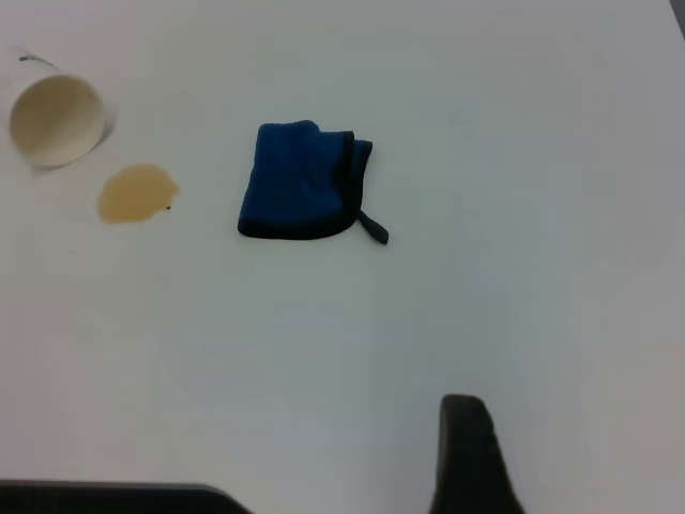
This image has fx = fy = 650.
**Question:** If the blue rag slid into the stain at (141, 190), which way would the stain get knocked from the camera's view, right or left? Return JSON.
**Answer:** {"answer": "left"}

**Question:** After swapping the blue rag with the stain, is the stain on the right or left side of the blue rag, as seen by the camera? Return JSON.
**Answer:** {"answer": "right"}

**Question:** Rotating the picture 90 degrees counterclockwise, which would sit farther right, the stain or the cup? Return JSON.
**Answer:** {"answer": "the stain"}

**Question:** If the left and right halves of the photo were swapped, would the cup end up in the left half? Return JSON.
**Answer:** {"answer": "no"}

